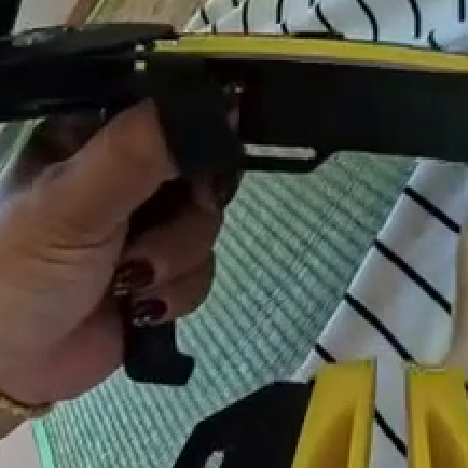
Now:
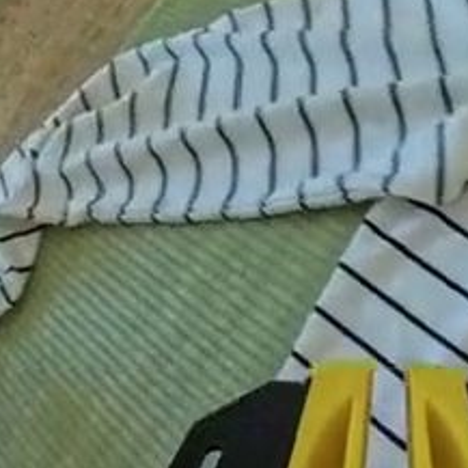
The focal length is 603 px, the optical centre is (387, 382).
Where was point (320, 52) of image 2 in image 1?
out of view
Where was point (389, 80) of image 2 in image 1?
out of view
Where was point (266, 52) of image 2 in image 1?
out of view
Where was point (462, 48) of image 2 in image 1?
out of view
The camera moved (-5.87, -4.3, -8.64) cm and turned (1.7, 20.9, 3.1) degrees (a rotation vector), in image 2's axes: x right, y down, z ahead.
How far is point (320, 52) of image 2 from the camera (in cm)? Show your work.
Match in image 1: out of view, so can't triangulate
Depth ≈ 40.0 cm
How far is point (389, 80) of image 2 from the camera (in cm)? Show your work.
Match in image 1: out of view, so can't triangulate
Depth ≈ 38.0 cm
